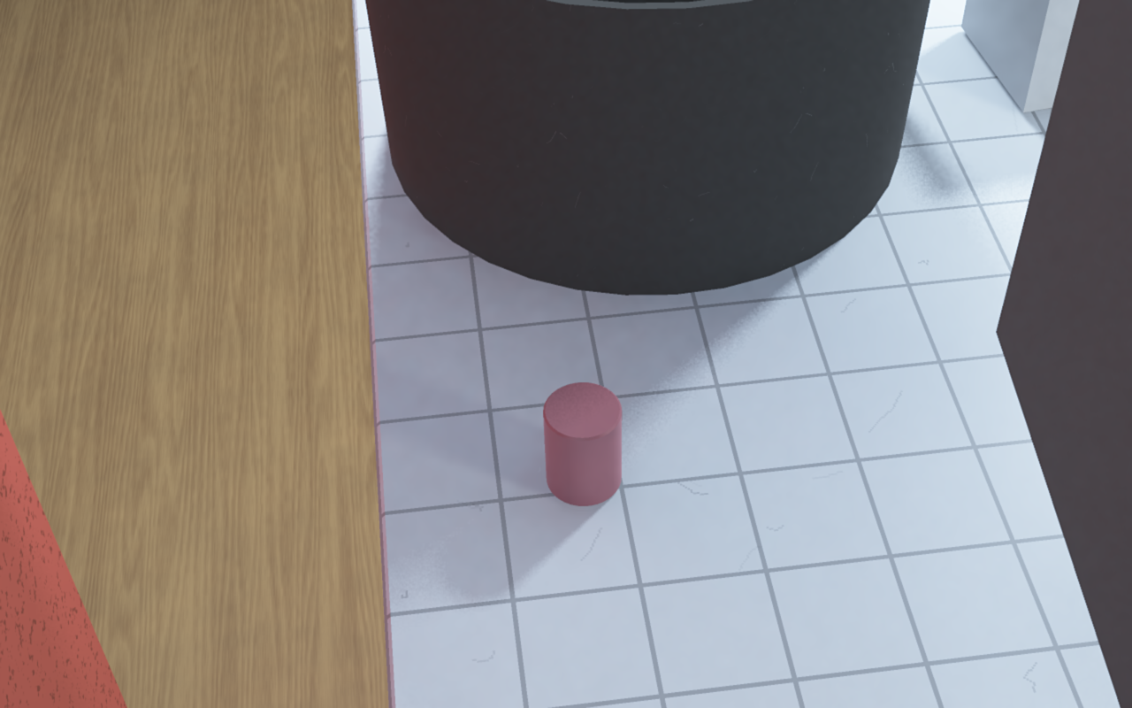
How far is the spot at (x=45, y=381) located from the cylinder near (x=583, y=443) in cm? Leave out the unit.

116.5

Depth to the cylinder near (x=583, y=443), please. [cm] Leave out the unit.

43.9

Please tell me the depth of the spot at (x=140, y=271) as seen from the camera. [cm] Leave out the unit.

159.5

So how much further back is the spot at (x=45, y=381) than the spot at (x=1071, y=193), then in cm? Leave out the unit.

115.1

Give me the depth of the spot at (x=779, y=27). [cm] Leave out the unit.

45.0

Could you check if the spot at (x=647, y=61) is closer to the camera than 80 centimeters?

Yes.

